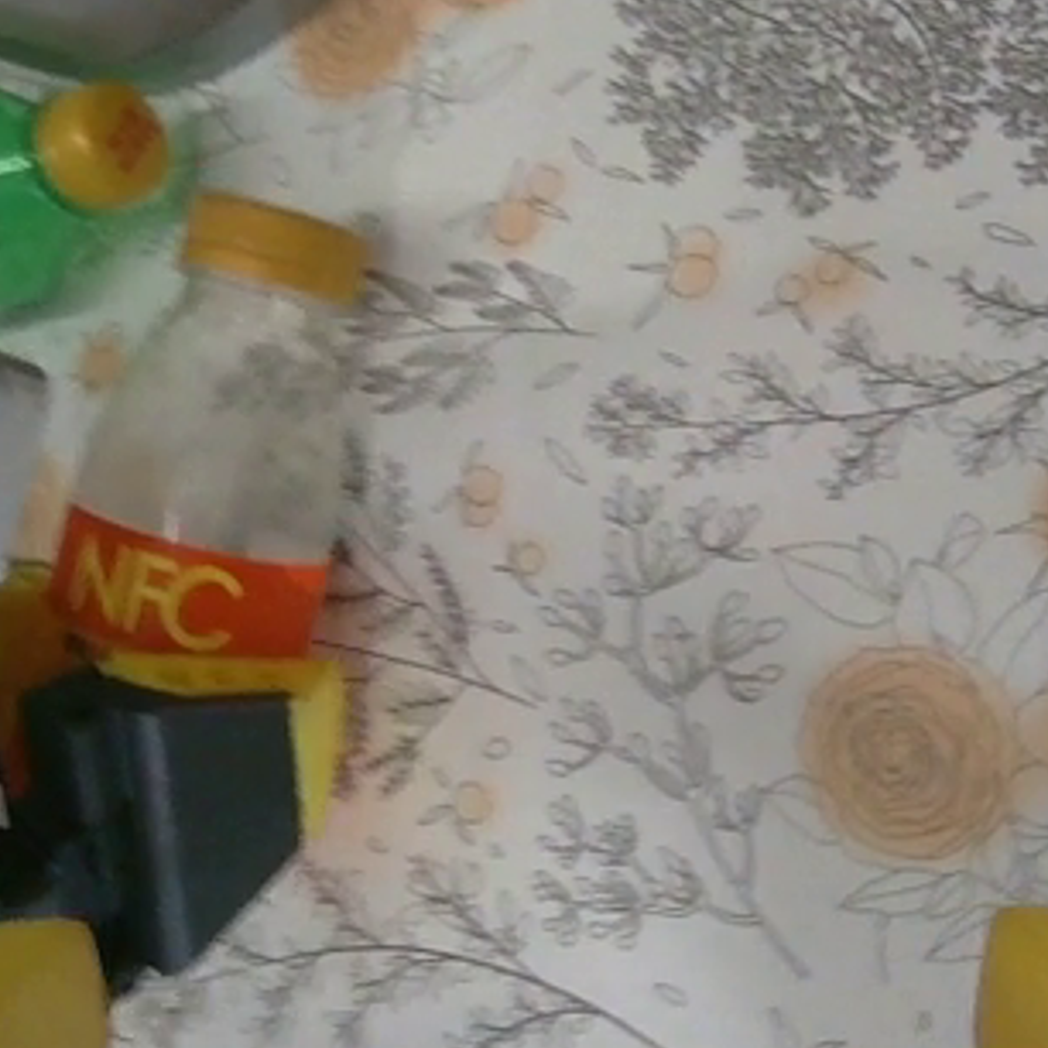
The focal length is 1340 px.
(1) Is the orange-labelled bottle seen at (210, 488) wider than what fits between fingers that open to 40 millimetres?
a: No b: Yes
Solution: b
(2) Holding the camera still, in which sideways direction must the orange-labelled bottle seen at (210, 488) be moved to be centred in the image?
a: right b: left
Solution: a
